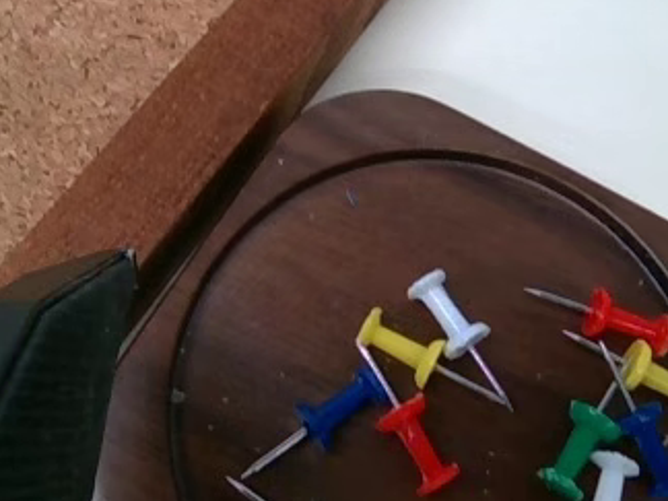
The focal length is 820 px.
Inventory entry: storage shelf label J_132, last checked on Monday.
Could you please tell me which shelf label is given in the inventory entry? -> The shelf label is J_132.
Report the depth value at the small dark tray at 279,324. (in inches) -> 5.1 in
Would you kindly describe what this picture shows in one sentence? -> Several colourful push pins lie on a dark wooden tray with a curved groove, next to a wood-framed cork board and a black gripper part at the left edge.
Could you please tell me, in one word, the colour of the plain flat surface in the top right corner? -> White
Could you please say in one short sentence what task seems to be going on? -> The gripper seems to be about to pick up push pins, perhaps for the cork board.
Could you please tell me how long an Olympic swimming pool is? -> 50 metres long
